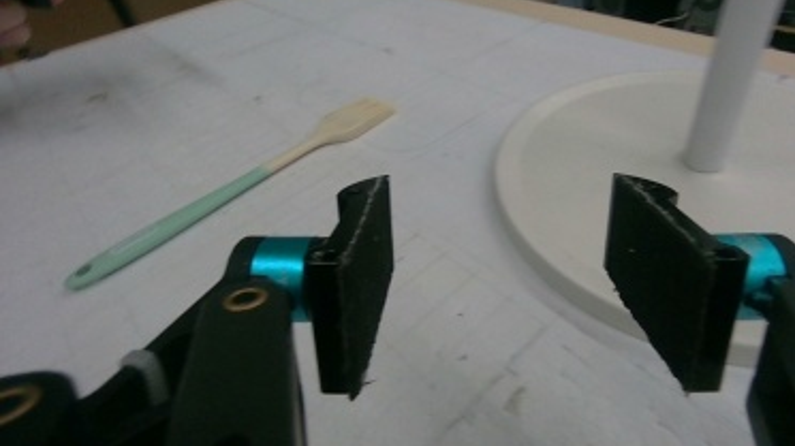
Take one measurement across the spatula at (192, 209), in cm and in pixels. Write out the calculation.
Physical span ≈ 20.1 cm
Opposite edges: (64, 281), (383, 103)
Span in the image = √((383 − 64)² + (281 − 103)²) = 365 px
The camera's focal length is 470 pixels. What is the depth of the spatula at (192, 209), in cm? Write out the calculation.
Depth = focal length × physical span ÷ span in the image = 470 × 20.1 ÷ 365 = 25.9 cm
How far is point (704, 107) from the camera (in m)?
0.21
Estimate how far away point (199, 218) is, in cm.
25.3
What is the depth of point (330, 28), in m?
0.47
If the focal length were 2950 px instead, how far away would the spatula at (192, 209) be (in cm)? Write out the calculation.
Depth = focal length × physical span ÷ span in the image = 2950 × 20.1 ÷ 365 = 162.5 cm
